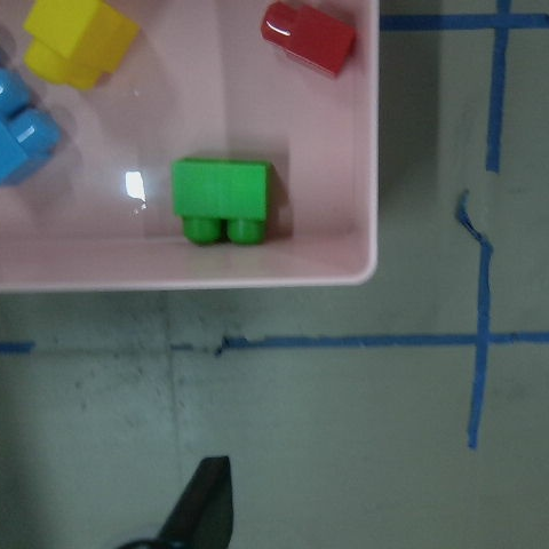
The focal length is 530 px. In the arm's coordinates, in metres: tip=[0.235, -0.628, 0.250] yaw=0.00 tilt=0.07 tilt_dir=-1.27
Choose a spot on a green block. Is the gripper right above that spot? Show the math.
Green block: at (215, 191)
Spot straight below the gripper: (360, 289)
Gap right in the picture ≈ -0.099 m
Gap up in the picture ≈ 0.079 m
Picture right, in the arm's axes = (cos(yaw), sin(yaw)) = (cos(0.00), sin(0.00)) = (1.000, 0.000)
Picture up, in the arm's axes = (-sin(yaw), cos(yaw)) = (0.000, 1.000)
Move = gap right × picture right + gap up × picture up = -0.099 × (1.000, 0.000) + 0.079 × (0.000, 1.000) = (-0.099, 0.079) m
Goal = tip + move = (0.235, -0.628) + (-0.099, 0.079) = (0.136, -0.549) m
Distance to move = √((-0.099)² + 0.079²) = 0.127 m
Lined up (within 0.02 m)? 0.127 ≥ 0.02, so no
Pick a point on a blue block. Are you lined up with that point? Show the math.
Blue block: at (22, 136)
Spot straight below the gripper: (360, 289)
Gap right in the picture ≈ -0.224 m
Gap up in the picture ≈ 0.118 m
Picture right, in the arm's axes = (cos(yaw), sin(yaw)) = (cos(0.00), sin(0.00)) = (1.000, 0.000)
Picture up, in the arm's axes = (-sin(yaw), cos(yaw)) = (0.000, 1.000)
Move = gap right × picture right + gap up × picture up = -0.224 × (1.000, 0.000) + 0.118 × (0.000, 1.000) = (-0.224, 0.118) m
Goal = tip + move = (0.235, -0.628) + (-0.224, 0.118) = (0.011, -0.510) m
Distance to move = √((-0.224)² + 0.118²) = 0.253 m
Lined up (within 0.02 m)? 0.253 ≥ 0.02, so no
